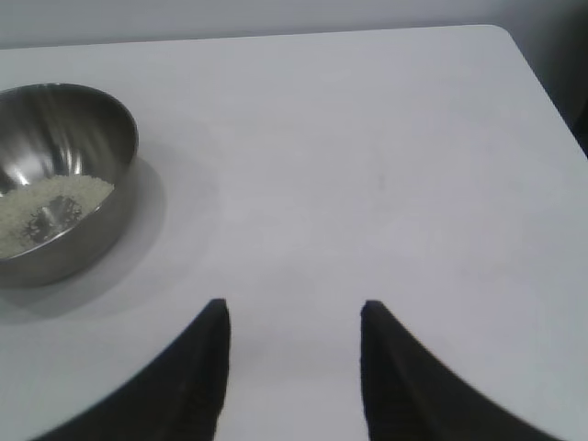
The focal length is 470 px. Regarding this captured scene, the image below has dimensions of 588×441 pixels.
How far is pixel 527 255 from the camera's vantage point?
1.269 feet

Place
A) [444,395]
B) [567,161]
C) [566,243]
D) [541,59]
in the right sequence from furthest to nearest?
[541,59] > [567,161] > [566,243] > [444,395]

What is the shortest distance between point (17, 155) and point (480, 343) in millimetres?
451

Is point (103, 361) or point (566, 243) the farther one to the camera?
point (566, 243)

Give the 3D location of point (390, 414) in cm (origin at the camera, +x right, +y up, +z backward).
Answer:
(1.8, -4.0, -9.3)

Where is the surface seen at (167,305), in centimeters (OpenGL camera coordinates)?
(-10.4, -7.7, -38.2)

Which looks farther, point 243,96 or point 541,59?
point 541,59

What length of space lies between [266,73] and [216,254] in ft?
0.91

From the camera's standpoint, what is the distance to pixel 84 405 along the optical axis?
13.12 inches

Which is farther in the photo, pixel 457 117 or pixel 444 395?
pixel 457 117

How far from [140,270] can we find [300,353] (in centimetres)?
15.9

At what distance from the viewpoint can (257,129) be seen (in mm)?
521

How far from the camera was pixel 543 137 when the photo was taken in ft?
1.56

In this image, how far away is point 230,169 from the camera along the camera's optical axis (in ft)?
1.58

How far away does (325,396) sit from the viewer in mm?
325

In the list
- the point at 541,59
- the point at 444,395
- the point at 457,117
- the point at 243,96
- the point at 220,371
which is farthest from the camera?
the point at 541,59

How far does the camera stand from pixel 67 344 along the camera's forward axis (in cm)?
36.6

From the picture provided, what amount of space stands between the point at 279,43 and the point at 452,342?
17.92 inches

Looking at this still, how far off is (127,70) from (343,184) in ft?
1.15

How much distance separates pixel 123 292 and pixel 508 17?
0.60m

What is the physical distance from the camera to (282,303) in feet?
1.23

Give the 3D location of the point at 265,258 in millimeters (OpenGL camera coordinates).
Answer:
(-27, -42, -404)

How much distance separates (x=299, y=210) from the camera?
17.22 inches
